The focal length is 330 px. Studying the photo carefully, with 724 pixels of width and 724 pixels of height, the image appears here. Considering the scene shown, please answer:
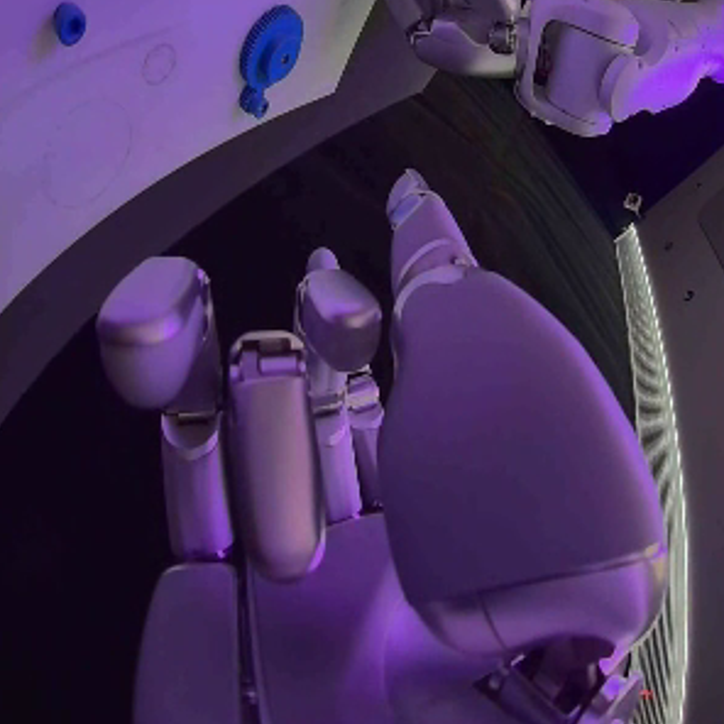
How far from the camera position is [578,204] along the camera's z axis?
6.499 feet

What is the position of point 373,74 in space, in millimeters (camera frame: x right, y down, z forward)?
(6, -351, 430)

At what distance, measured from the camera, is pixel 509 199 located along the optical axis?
1358 mm

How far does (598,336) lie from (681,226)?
1271 millimetres

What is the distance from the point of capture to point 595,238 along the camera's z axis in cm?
192.4

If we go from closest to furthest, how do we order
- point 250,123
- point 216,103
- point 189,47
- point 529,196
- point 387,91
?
point 189,47 → point 216,103 → point 250,123 → point 387,91 → point 529,196

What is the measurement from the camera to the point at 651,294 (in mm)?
1616

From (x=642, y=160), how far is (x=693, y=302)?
1.241 metres

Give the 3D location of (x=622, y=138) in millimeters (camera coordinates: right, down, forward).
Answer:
(2046, -1411, 1824)

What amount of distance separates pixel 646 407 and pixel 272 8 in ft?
6.472

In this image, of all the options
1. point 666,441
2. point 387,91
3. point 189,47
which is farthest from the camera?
point 666,441

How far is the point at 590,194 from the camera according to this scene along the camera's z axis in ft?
7.025

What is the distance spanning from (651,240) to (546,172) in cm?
103.2

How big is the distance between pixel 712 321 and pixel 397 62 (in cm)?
192.6

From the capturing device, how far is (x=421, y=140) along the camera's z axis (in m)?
1.070

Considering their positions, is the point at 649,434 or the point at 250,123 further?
the point at 649,434

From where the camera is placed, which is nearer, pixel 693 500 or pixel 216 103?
pixel 216 103

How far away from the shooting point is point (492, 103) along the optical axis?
5.699 feet

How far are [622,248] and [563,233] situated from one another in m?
1.115

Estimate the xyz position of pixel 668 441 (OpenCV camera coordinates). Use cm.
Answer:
(143.0, 35.5, 111.8)

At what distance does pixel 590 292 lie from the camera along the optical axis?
154.1cm

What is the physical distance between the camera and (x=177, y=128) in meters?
0.208
